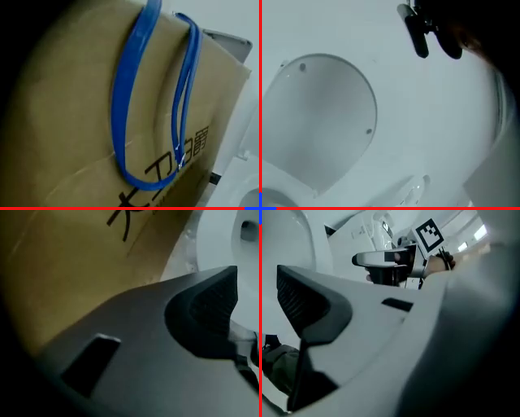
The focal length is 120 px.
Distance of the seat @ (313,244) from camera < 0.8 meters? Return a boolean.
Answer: true
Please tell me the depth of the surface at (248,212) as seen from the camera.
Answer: Close to 0.468 meters.
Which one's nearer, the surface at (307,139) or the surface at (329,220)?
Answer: The surface at (307,139), it seems.
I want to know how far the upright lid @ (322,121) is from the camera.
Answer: I'd estimate 0.290 meters.
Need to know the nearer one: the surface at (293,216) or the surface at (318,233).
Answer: The surface at (318,233) is nearer the lens.
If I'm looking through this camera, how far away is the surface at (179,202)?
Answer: The depth is 0.358 meters.
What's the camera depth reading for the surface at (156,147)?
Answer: The camera is 0.144 meters from the surface at (156,147).
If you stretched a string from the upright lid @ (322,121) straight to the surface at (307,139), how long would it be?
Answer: Around 0.070 meters.
